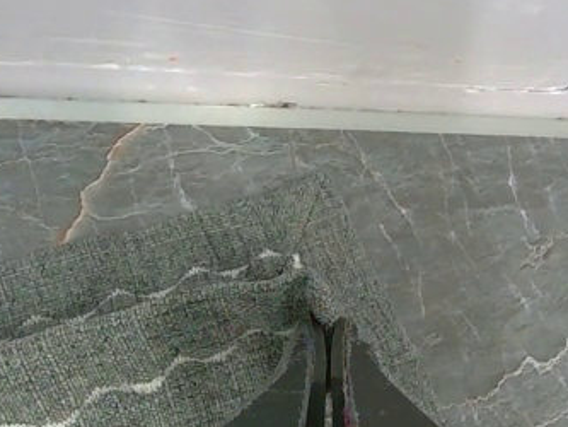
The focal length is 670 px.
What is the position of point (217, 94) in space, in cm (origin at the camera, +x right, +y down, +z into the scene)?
(-2.1, -3.8, 21.7)

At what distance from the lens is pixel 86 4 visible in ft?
0.593

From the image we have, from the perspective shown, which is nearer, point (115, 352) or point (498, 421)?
point (115, 352)

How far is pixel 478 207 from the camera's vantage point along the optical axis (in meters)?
0.223

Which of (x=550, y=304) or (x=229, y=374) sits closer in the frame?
(x=229, y=374)

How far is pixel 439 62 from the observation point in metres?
0.219

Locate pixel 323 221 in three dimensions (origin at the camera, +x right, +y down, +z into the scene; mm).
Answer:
(12, 2, 208)

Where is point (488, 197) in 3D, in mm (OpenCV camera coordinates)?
(70, -6, 225)

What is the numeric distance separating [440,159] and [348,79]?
4.1 centimetres

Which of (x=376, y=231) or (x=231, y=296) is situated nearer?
(x=231, y=296)

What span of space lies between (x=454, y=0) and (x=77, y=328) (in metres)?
0.137

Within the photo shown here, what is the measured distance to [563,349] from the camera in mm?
213

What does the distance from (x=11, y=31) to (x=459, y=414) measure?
16.8cm

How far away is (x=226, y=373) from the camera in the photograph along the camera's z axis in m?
0.182

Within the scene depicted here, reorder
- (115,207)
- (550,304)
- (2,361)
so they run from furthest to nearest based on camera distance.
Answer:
(550,304), (115,207), (2,361)

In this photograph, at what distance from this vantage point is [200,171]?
206 mm

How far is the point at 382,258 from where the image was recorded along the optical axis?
0.209 metres

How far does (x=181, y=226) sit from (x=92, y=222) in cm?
2.5

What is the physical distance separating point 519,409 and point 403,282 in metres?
0.054

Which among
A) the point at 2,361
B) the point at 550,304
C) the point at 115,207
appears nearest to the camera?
the point at 2,361

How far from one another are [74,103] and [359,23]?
0.087 m

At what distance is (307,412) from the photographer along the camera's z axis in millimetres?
92

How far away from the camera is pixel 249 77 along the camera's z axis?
217 mm
